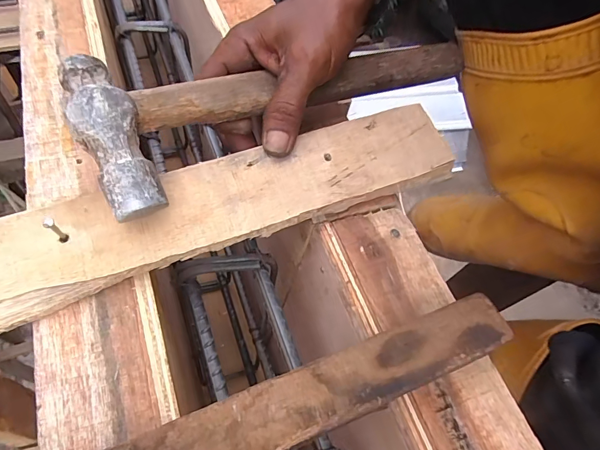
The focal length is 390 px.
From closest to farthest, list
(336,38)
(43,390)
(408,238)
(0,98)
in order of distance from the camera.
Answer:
(43,390) → (336,38) → (408,238) → (0,98)

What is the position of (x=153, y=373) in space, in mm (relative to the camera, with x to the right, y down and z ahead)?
(-81, 82, 211)

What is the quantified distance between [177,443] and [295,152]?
0.598 feet

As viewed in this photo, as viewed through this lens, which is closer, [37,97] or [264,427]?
[264,427]

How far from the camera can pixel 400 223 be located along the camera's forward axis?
0.287 m

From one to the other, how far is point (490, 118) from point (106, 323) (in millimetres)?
350

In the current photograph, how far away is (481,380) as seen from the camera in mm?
239

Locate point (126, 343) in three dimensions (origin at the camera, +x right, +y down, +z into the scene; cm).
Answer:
(-9.9, 6.7, 21.5)

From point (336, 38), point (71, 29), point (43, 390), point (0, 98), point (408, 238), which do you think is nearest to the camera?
point (43, 390)

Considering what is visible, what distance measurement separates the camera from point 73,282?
0.207 metres

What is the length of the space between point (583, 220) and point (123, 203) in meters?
0.399

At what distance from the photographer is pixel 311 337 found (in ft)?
1.104

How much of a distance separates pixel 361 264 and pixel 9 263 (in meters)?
0.209

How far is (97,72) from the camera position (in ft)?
0.696

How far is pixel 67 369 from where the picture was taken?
0.665 feet

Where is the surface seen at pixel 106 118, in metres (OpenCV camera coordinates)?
(-0.104, -0.057, 0.201)

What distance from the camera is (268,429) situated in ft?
0.578

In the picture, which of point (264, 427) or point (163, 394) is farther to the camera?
point (163, 394)

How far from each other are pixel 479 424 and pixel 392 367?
6.8 centimetres

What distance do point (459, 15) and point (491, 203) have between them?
26.0 cm

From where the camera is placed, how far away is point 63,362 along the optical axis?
20.4 centimetres

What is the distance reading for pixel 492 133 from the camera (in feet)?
1.234
